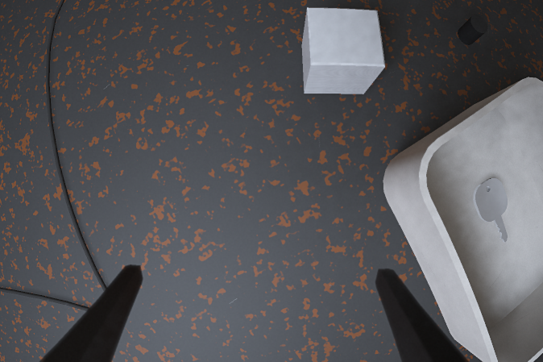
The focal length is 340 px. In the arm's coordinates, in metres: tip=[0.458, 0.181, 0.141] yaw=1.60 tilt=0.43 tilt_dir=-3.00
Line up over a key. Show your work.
Key: pixel (491, 203)
Spot straight below the gripper: (269, 233)
Gap right in the picture ≈ 0.157 m
Gap up in the picture ≈ 0.017 m
Picture right, in the arm's axes = (cos(yaw), sin(yaw)) = (cos(1.60), sin(1.60)) = (-0.029, 1.000)
Picture up, in the arm's axes = (-sin(yaw), cos(yaw)) = (-1.000, -0.029)
Move = gap right × picture right + gap up × picture up = 0.157 × (-0.029, 1.000) + 0.017 × (-1.000, -0.029) = (-0.022, 0.157) m
New position = tip + move = (0.458, 0.181) + (-0.022, 0.157) = (0.436, 0.338) m
Length of the move = √((-0.022)² + 0.157²) = 0.159 m
Lined up before the move (within 0.02 m)? 0.159 ≥ 0.02, so no
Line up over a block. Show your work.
Block: pixel (341, 50)
Spot straight below the gripper: (269, 233)
Gap right in the picture ≈ 0.039 m
Gap up in the picture ≈ 0.099 m
Picture right, in the arm's axes = (cos(yaw), sin(yaw)) = (cos(1.60), sin(1.60)) = (-0.029, 1.000)
Picture up, in the arm's axes = (-sin(yaw), cos(yaw)) = (-1.000, -0.029)
Move = gap right × picture right + gap up × picture up = 0.039 × (-0.029, 1.000) + 0.099 × (-1.000, -0.029) = (-0.100, 0.036) m
New position = tip + move = (0.458, 0.181) + (-0.100, 0.036) = (0.358, 0.217) m
Length of the move = √((-0.100)² + 0.036²) = 0.106 m
Lined up before the move (within 0.02 m)? 0.106 ≥ 0.02, so no
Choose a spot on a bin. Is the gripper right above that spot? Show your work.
Bin: pixel (535, 218)
Spot straight below the gripper: (269, 233)
Gap right in the picture ≈ 0.206 m
Gap up in the picture ≈ 0.004 m
Picture right, in the arm's axes = (cos(yaw), sin(yaw)) = (cos(1.60), sin(1.60)) = (-0.029, 1.000)
Picture up, in the arm's axes = (-sin(yaw), cos(yaw)) = (-1.000, -0.029)
Move = gap right × picture right + gap up × picture up = 0.206 × (-0.029, 1.000) + 0.004 × (-1.000, -0.029) = (-0.010, 0.206) m
New position = tip + move = (0.458, 0.181) + (-0.010, 0.206) = (0.448, 0.387) m
Length of the move = √((-0.010)² + 0.206²) = 0.206 m
Lined up (within 0.02 m)? 0.206 ≥ 0.02, so no
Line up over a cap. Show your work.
Cap: pixel (472, 29)
Spot straight below the gripper: (269, 233)
Gap right in the picture ≈ 0.147 m
Gap up in the picture ≈ 0.141 m
Picture right, in the arm's axes = (cos(yaw), sin(yaw)) = (cos(1.60), sin(1.60)) = (-0.029, 1.000)
Picture up, in the arm's axes = (-sin(yaw), cos(yaw)) = (-1.000, -0.029)
Move = gap right × picture right + gap up × picture up = 0.147 × (-0.029, 1.000) + 0.141 × (-1.000, -0.029) = (-0.145, 0.143) m
New position = tip + move = (0.458, 0.181) + (-0.145, 0.143) = (0.313, 0.324) m
Length of the move = √((-0.145)² + 0.143²) = 0.204 m
Lined up before the move (within 0.02 m)? 0.204 ≥ 0.02, so no
